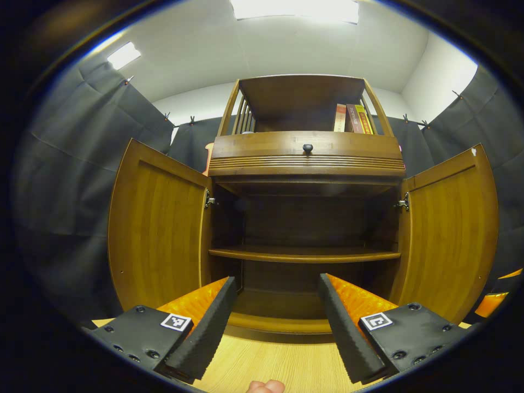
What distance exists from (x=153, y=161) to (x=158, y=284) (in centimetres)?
28.0

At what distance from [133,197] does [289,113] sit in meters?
0.894

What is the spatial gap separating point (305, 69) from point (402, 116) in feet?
4.445

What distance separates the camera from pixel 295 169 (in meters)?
0.442

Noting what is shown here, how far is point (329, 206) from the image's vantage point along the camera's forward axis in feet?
2.412

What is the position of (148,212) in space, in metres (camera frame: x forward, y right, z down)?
(0.280, -0.217, 0.032)

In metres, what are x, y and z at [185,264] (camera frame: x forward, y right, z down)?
(0.365, -0.190, 0.184)

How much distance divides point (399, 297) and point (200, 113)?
2.511 metres

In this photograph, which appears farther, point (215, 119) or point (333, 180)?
point (215, 119)

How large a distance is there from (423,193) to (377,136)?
0.244 metres

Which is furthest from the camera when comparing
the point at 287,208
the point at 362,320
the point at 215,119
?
the point at 215,119

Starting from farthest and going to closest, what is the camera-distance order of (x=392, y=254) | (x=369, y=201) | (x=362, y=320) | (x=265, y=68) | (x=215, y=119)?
(x=265, y=68) → (x=215, y=119) → (x=369, y=201) → (x=392, y=254) → (x=362, y=320)

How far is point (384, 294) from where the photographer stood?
1.196 ft

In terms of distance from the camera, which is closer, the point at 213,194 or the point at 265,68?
the point at 213,194

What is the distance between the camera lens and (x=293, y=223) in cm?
75.9

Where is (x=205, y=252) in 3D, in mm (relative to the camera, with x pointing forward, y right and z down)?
(448, -158, 176)

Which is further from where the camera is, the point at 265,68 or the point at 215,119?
the point at 265,68

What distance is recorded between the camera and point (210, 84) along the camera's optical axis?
6.543ft

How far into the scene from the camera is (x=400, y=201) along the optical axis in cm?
35.3

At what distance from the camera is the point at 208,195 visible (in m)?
0.470

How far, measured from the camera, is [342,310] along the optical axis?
81 millimetres

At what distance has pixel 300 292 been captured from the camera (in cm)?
70.3

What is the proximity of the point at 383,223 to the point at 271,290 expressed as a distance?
2.003ft
